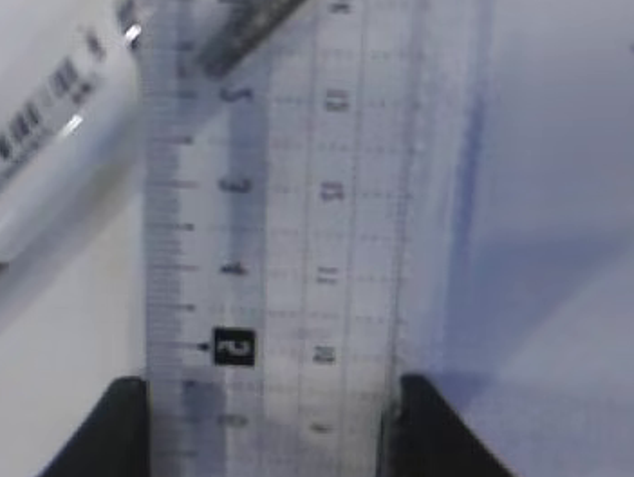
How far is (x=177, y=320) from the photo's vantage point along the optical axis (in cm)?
10.3

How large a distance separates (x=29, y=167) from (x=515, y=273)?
61 mm

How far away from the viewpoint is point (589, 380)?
0.390ft

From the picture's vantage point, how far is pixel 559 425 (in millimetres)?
122

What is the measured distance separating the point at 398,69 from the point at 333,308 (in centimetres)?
2.9

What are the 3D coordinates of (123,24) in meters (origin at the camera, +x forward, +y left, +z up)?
(0.093, 0.020, 0.023)

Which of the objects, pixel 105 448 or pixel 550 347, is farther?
pixel 550 347

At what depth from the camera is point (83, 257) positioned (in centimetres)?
11.6

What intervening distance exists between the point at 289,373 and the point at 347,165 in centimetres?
2.6

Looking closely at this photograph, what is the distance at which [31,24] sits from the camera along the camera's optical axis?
0.10 m

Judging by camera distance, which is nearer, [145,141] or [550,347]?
[145,141]

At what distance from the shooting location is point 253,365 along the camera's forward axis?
0.348ft

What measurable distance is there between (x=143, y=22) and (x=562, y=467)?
0.08m

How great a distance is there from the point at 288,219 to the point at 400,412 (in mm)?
27

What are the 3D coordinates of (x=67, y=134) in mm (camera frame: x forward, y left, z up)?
(98, 28, 12)

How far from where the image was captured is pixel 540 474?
125 mm

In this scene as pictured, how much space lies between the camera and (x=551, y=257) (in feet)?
0.37

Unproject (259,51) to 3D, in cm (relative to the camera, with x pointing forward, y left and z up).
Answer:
(9.4, 0.6, 2.0)

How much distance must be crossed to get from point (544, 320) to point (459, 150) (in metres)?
0.03

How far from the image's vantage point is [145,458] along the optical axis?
10.2 cm
